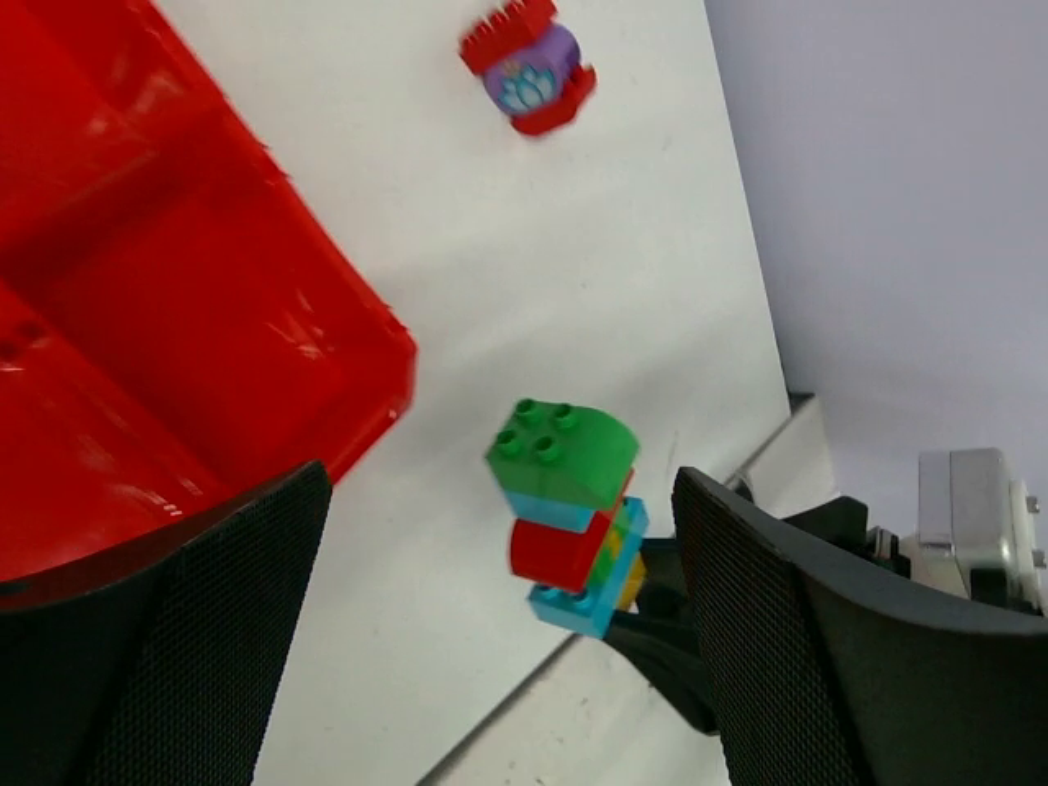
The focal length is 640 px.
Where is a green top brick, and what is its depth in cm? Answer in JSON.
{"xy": [569, 454], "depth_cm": 22.7}
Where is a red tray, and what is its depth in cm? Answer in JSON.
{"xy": [198, 347], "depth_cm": 32.0}
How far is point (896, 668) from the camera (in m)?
0.062
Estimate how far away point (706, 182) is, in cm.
62.8
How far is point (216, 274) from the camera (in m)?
0.325
